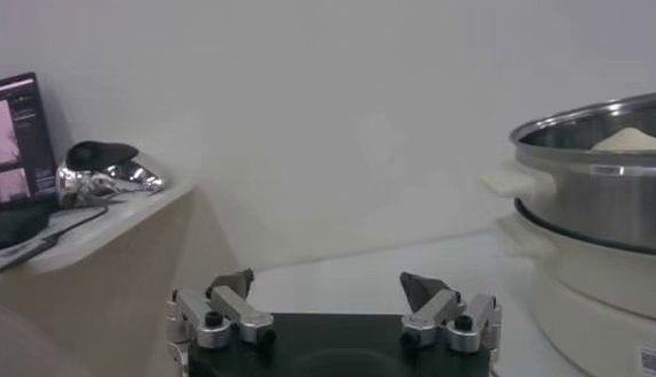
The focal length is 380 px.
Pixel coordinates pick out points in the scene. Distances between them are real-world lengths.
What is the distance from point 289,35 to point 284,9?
41 millimetres

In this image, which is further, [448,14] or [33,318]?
[33,318]

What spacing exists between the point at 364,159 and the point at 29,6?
25.64 inches

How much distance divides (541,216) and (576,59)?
1.366ft

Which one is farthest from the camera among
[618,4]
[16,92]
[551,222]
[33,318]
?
[33,318]

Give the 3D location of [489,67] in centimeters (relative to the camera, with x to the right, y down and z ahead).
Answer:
(26.5, -19.9, 62.8)

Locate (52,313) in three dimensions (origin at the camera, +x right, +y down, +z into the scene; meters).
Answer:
(-0.585, 0.265, 0.775)

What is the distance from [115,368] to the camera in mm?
800

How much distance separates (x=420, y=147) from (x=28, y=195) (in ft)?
2.344

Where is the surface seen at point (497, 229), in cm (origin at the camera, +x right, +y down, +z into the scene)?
(17.4, 4.2, 39.3)

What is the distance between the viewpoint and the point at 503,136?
0.652m

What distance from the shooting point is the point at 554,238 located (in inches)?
12.95

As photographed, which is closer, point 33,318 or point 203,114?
point 203,114

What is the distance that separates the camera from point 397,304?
535 mm

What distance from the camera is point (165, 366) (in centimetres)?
79.3

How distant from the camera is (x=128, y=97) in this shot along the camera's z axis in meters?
0.668

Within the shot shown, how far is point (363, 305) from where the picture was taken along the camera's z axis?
0.548m

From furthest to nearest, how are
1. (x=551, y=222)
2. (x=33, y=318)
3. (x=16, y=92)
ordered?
(x=33, y=318), (x=16, y=92), (x=551, y=222)

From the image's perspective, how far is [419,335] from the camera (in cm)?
15.4

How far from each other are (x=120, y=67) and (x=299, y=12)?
335 mm

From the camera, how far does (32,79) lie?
2.133 ft

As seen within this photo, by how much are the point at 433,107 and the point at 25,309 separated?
92.2cm

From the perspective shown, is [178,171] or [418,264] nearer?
[418,264]
